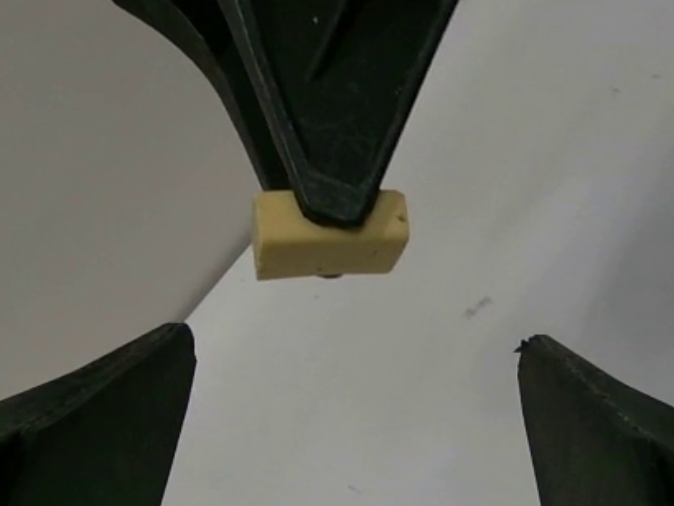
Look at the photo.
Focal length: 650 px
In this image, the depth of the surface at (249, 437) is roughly 56.8 cm.
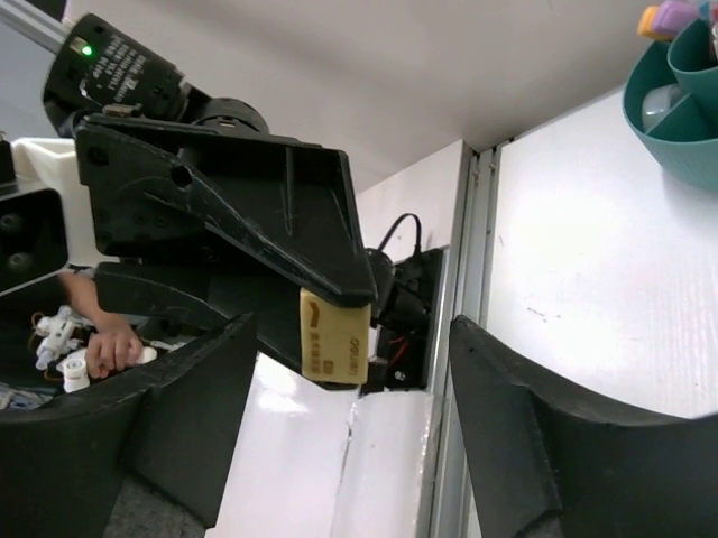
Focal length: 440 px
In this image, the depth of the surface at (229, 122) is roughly 22.1 cm.
